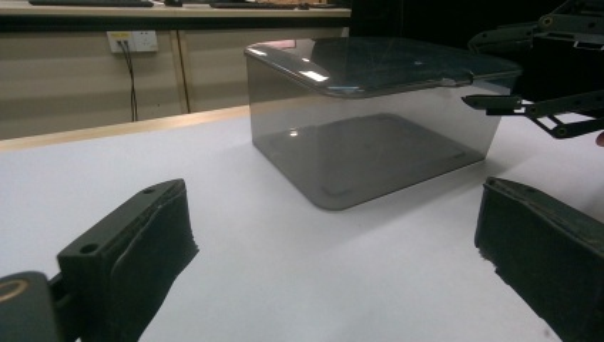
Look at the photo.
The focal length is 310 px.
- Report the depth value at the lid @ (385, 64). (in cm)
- 25.0 cm
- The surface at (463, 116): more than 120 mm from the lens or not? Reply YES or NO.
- YES
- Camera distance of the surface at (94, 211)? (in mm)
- 239 mm
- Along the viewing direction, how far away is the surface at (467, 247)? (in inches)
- 8.8 in
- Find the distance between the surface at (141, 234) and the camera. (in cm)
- 6.8 cm
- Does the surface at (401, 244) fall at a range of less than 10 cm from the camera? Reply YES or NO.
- NO
